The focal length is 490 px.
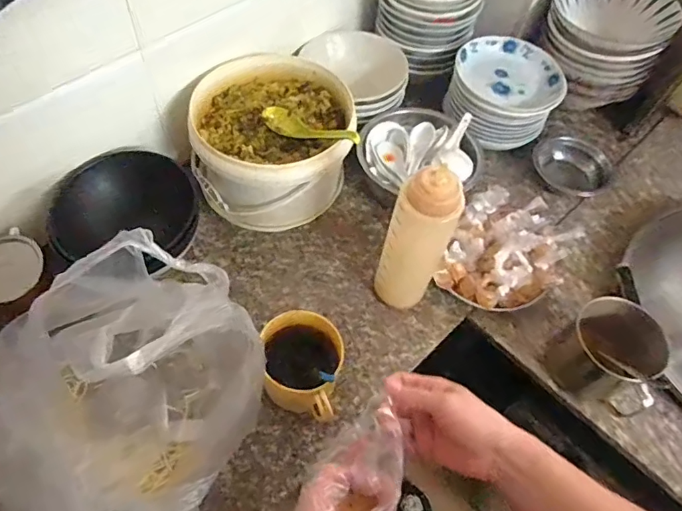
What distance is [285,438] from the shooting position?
59.4cm

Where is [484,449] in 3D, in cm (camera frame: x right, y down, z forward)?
(11.8, 16.1, 42.0)

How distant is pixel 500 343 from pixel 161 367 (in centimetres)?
45.6

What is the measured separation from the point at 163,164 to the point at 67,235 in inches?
6.08

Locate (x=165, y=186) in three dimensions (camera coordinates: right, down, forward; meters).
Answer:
(-0.240, -0.093, 0.652)

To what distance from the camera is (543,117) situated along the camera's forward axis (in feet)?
2.740

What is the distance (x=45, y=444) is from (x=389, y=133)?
0.623 metres

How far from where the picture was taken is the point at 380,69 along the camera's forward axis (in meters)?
0.854

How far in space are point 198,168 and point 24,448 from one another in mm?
439

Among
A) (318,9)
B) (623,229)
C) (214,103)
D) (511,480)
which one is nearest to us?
(511,480)

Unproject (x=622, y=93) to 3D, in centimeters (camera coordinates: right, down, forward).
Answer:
(46.3, -26.8, 85.4)

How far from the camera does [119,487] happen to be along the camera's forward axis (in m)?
0.523

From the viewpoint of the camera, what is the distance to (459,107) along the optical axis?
83.5 cm

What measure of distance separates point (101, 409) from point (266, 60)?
1.766ft

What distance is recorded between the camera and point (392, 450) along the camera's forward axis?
16.48 inches

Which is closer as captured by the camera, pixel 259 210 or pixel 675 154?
pixel 259 210

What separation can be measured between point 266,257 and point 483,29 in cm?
59.1

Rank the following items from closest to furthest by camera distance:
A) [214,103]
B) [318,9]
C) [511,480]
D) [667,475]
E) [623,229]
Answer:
1. [511,480]
2. [667,475]
3. [214,103]
4. [623,229]
5. [318,9]

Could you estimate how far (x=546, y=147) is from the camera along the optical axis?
83.1cm

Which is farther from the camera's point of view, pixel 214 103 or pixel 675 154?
pixel 675 154

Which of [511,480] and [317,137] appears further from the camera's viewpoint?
[317,137]

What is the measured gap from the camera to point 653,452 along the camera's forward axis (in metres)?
0.636

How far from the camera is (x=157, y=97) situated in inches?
36.82
